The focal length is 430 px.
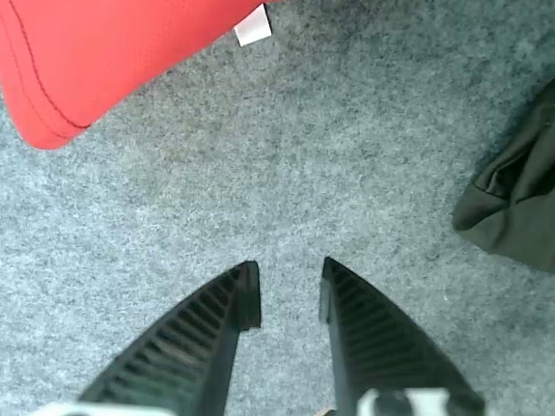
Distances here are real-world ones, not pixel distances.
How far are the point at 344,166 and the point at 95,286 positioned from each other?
0.461ft

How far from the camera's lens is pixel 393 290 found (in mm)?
227

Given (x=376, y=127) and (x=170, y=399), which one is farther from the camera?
(x=376, y=127)

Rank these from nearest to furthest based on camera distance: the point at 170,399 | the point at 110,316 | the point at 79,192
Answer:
the point at 170,399 → the point at 79,192 → the point at 110,316

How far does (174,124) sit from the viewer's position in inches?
7.66

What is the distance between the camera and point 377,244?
21.7 cm

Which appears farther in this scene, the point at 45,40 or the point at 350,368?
the point at 45,40

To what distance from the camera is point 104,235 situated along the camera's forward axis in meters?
0.216

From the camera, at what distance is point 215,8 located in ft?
0.434

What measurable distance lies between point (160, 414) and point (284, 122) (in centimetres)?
14.3

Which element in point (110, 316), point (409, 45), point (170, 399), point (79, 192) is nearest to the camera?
point (170, 399)

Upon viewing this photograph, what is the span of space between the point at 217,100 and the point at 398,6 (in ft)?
0.276

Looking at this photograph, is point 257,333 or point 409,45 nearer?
point 409,45

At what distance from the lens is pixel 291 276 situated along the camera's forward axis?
22.4cm

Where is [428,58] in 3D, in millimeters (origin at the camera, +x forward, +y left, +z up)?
(183, -64, 63)

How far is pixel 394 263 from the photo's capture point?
0.724 ft

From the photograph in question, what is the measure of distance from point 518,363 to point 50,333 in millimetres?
260

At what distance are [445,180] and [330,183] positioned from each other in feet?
0.178

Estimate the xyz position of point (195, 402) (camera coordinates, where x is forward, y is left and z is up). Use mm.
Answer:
(80, 15, -35)

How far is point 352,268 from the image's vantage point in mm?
222

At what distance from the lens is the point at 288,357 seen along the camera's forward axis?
24.3cm

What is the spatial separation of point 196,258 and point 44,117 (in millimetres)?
104

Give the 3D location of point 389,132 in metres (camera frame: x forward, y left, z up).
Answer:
(0.195, -0.051, 0.034)
